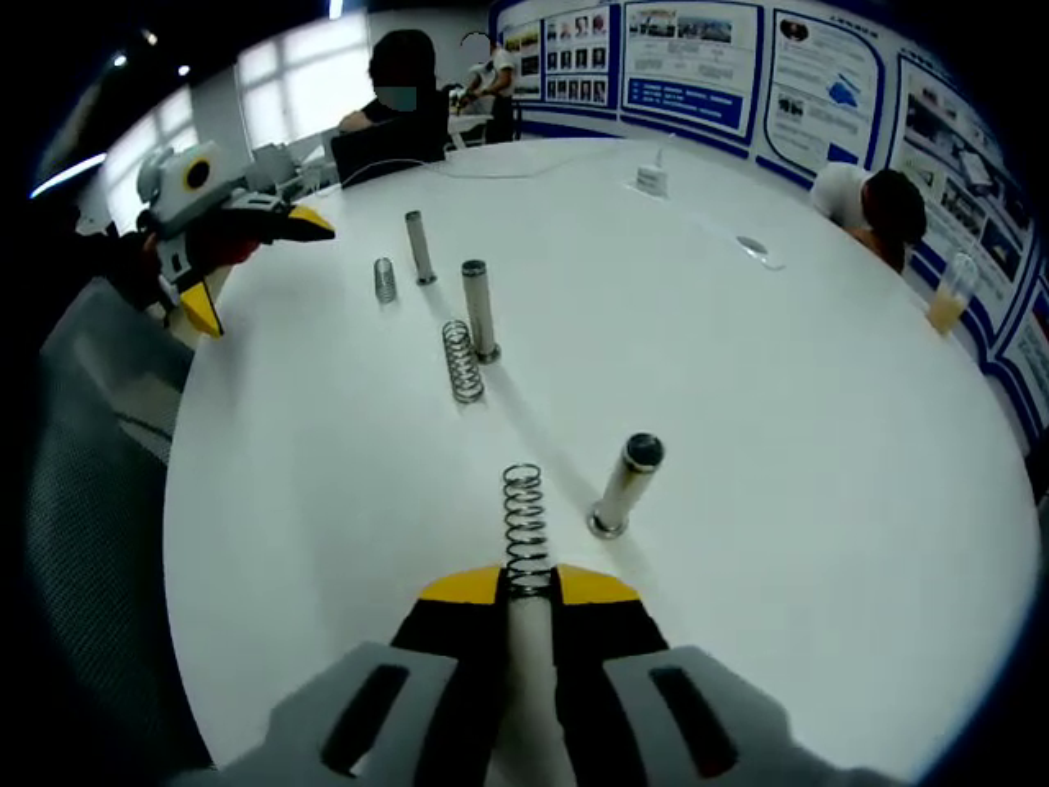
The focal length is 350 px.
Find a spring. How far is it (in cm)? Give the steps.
Location: (522, 479)
Edge pixels: (506, 531), (545, 529)
Span in the image = sqrt((545 - 506)^2 + (531 - 529)^2) = 39 px
True span ≈ 1.6 cm
Distance from the camera = focal length * true span / span in the image = 350 * 1.6 / 39 = 14.4 cm
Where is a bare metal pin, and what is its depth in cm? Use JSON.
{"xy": [640, 459], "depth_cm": 8.6}
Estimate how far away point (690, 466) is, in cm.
14.7
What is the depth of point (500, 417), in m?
0.166
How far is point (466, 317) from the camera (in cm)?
21.6
